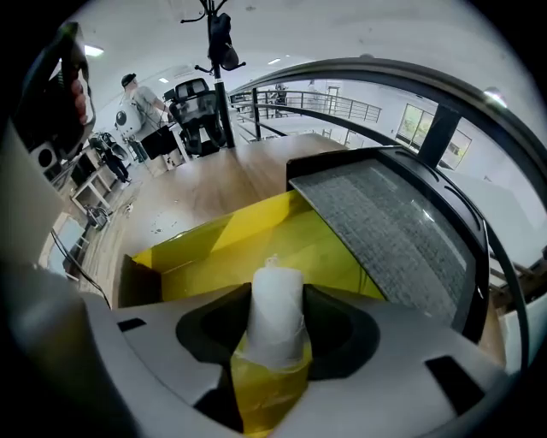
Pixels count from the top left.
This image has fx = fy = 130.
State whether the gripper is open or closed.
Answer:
Closed around a white item
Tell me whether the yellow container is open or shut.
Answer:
The yellow container is open.
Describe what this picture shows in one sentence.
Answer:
A fisheye view from a gripper shows its jaws around a white, wrapped-looking item in front of an open yellow container on a wooden surface, with a bright room and a railing behind.
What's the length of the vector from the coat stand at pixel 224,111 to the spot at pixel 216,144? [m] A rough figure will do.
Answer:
approx. 0.76 m
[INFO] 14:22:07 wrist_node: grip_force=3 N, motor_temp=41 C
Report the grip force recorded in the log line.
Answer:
3 N
